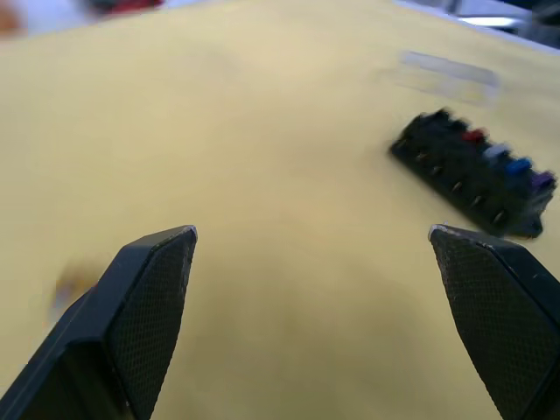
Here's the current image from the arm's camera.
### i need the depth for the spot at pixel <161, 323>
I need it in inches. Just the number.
3.0

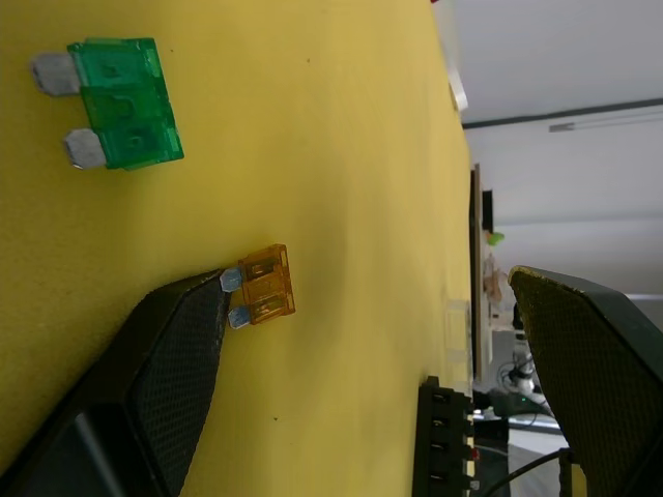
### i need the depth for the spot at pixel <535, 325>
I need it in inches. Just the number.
3.5

